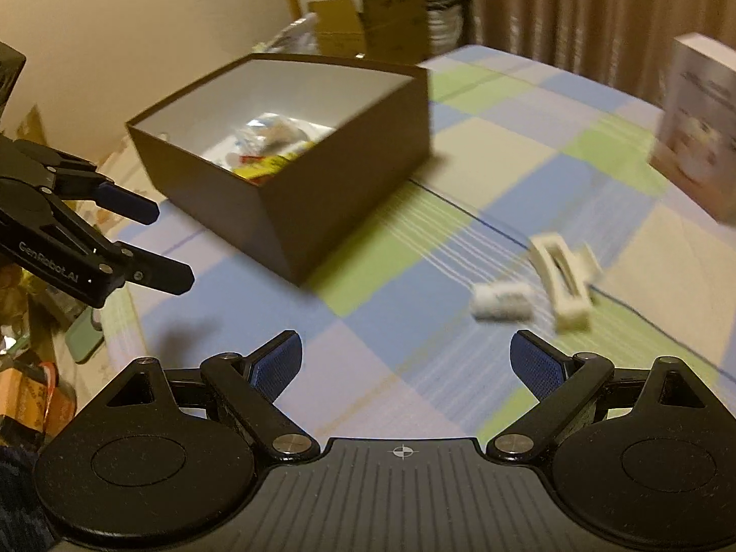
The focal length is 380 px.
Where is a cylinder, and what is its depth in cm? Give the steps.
Position in the image: (502, 302)
Edges: (469, 301), (531, 301)
Apparent size = 531 - 469 = 62 px
Real size: about 4.9 cm
Distance from the camera = focal length * real size / apparent size = 380 * 4.9 / 62 = 30.0 cm
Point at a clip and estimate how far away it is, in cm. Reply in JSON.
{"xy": [561, 284], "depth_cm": 28.7}
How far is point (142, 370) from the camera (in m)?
0.071
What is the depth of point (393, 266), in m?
0.348
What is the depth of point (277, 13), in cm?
152.4
